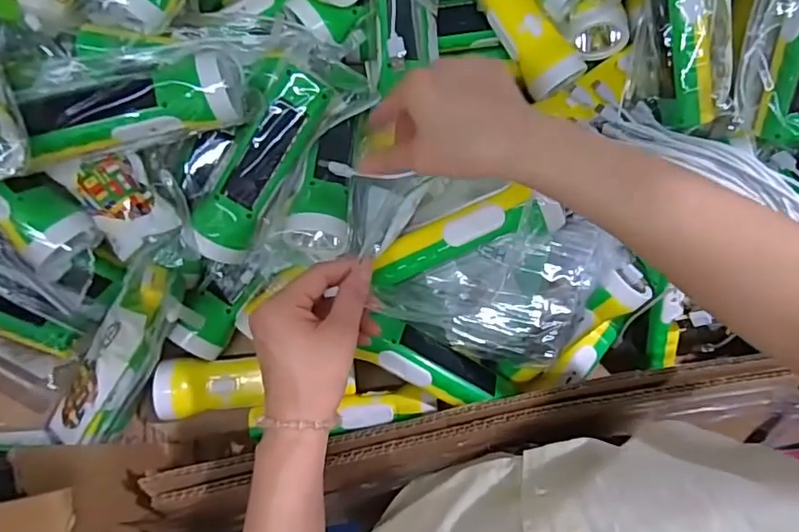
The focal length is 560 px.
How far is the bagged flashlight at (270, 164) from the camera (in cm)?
45.1
